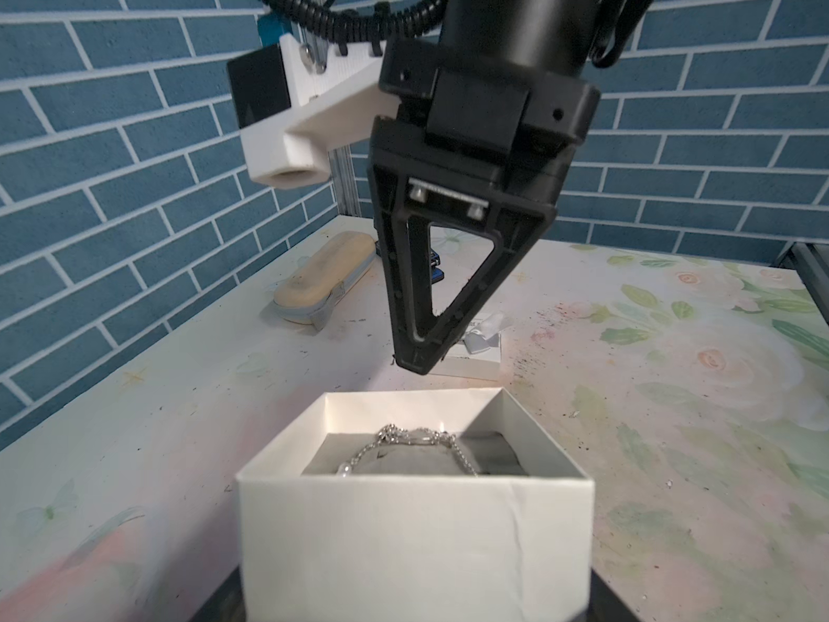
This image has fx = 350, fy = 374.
(1) Should you shift left or right to be lined up with the box at pixel x=513, y=567?
[A] left
[B] right
Solution: B
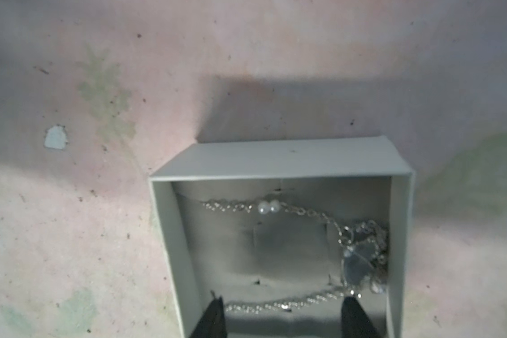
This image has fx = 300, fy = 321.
(2) Should you shift left or right to be lined up with the box at pixel x=244, y=256?
[A] right
[B] left
Solution: B
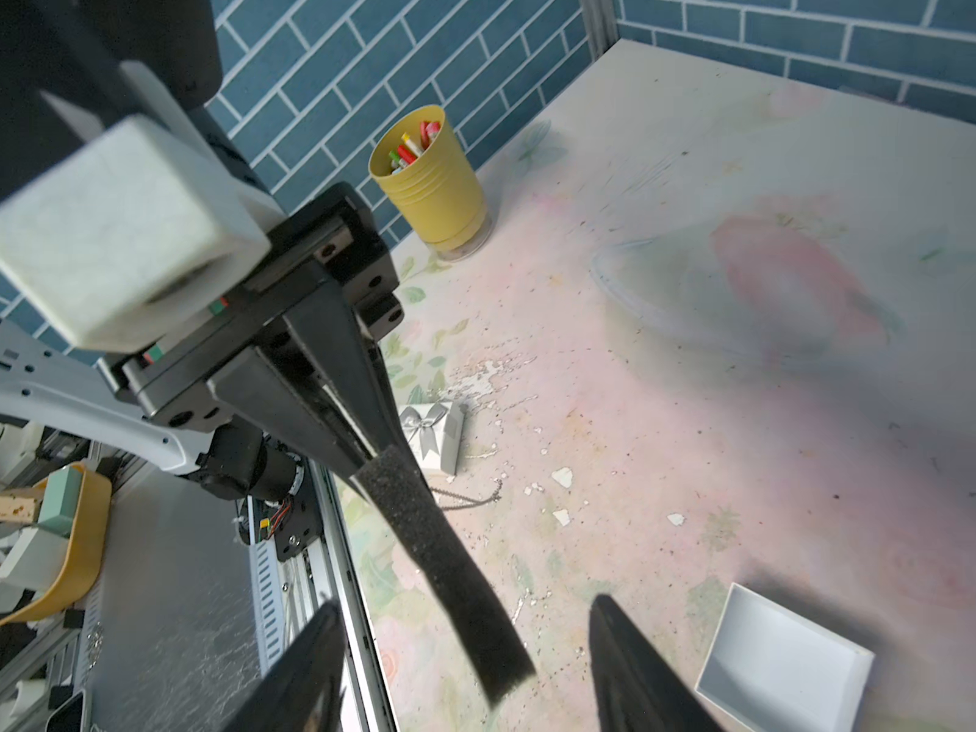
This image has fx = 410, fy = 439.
(3) Should you shift left or right to be lined up with the box at pixel x=784, y=674?
[A] right
[B] left
Solution: A
